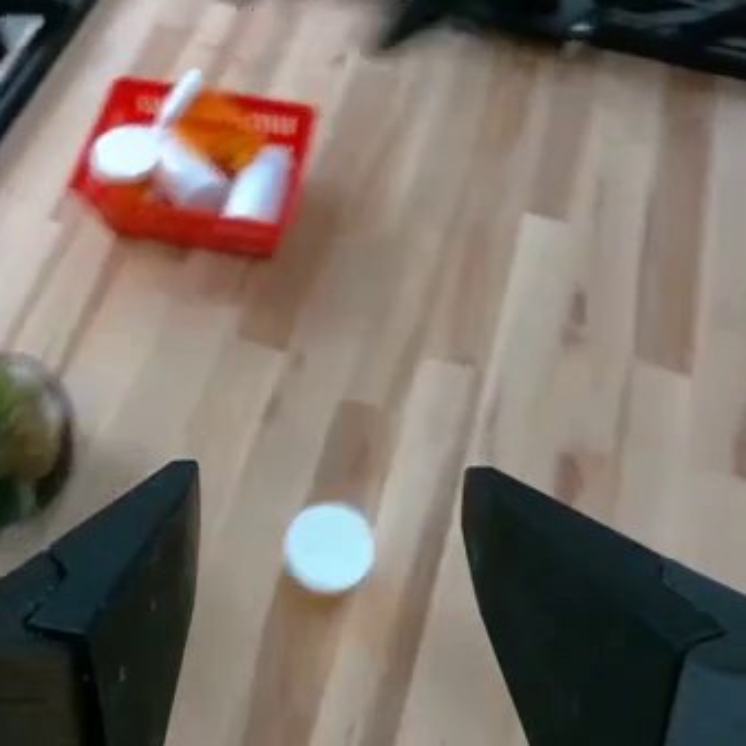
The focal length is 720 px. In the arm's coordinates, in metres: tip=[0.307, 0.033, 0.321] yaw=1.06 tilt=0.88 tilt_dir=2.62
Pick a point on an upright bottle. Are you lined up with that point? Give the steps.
Upright bottle: at (329, 544)
Spot straight below the gripper: (291, 713)
Gap right in the image ≈ 0.018 m
Gap up in the image ≈ 0.073 m
Image right, in the arm's axes = (cos(yaw), sin(yaw)) = (cos(1.06), sin(1.06)) = (0.489, 0.872)
Image up, in the arm's axes = (-sin(yaw), cos(yaw)) = (-0.872, 0.489)
Move = gap right × image right + gap up × image up = 0.018 × (0.489, 0.872) + 0.073 × (-0.872, 0.489) = (-0.055, 0.051) m
New position = tip + move = (0.307, 0.033) + (-0.055, 0.051) = (0.252, 0.084) m
Distance to move = √((-0.055)² + 0.051²) = 0.075 m
Lined up (within 0.02 m)? 0.075 ≥ 0.02, so no
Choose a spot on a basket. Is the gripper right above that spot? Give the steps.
Basket: at (190, 164)
Spot straight below the gripper: (291, 713)
Gap right in the image ≈ -0.068 m
Gap up in the image ≈ 0.336 m
Image right, in the arm's axes = (cos(yaw), sin(yaw)) = (cos(1.06), sin(1.06)) = (0.489, 0.872)
Image up, in the arm's axes = (-sin(yaw), cos(yaw)) = (-0.872, 0.489)
Move = gap right × image right + gap up × image up = -0.068 × (0.489, 0.872) + 0.336 × (-0.872, 0.489) = (-0.326, 0.105) m
New position = tip + move = (0.307, 0.033) + (-0.326, 0.105) = (-0.019, 0.138) m
Distance to move = √((-0.326)² + 0.105²) = 0.342 m
Lined up (within 0.02 m)? 0.342 ≥ 0.02, so no
